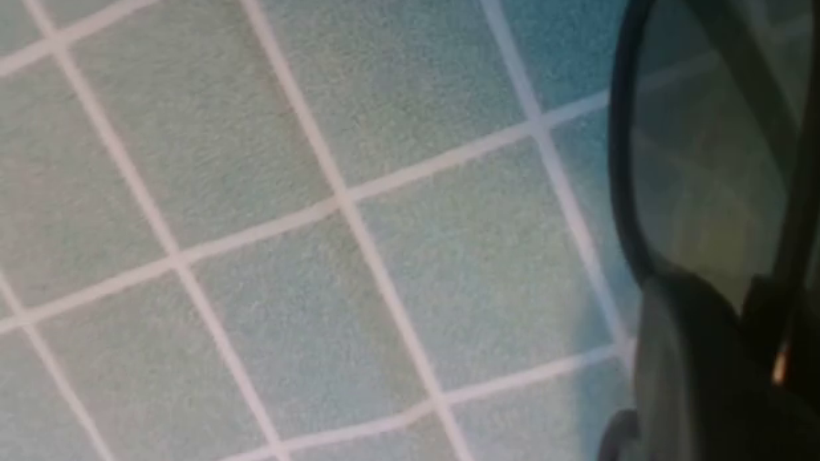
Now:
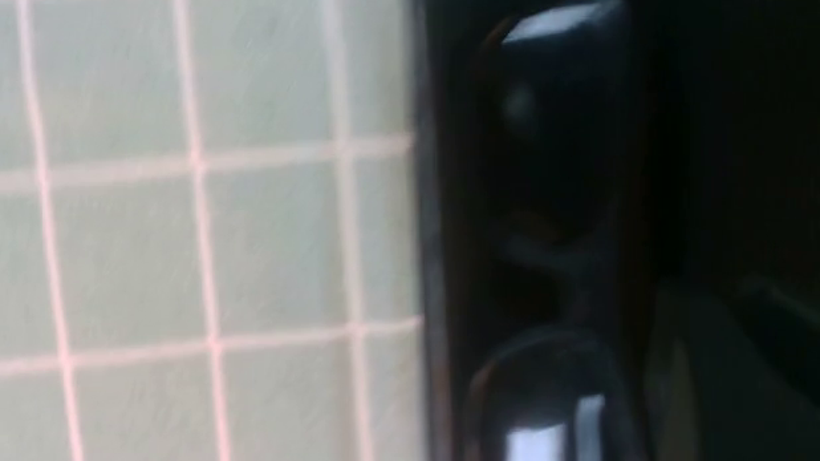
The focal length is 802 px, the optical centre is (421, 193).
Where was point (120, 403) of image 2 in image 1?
out of view
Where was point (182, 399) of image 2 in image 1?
out of view
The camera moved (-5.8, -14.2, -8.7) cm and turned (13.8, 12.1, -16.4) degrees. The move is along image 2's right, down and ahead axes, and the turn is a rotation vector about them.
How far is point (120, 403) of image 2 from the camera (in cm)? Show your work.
Match in image 1: out of view, so can't triangulate
Depth by eye ≈ 22.0 cm
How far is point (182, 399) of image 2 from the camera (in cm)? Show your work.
Match in image 1: out of view, so can't triangulate
Depth by eye ≈ 22.0 cm
